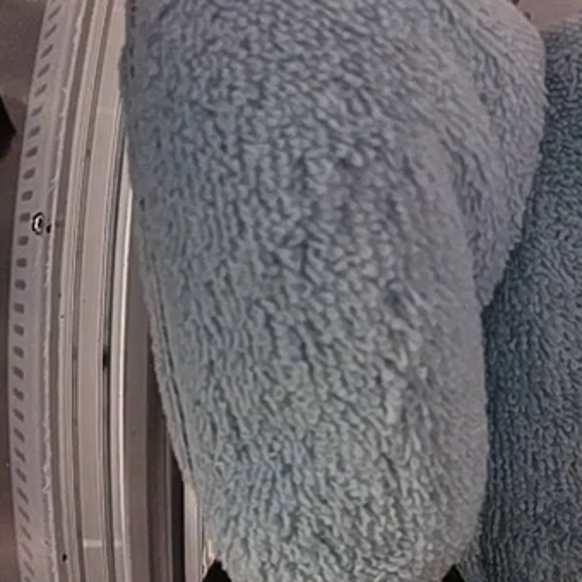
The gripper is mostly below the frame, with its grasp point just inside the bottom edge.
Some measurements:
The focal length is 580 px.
Question: Work out how far the gripper fingertips are from the towel at pixel (355, 163). In inches, please.
Answer: 2.8

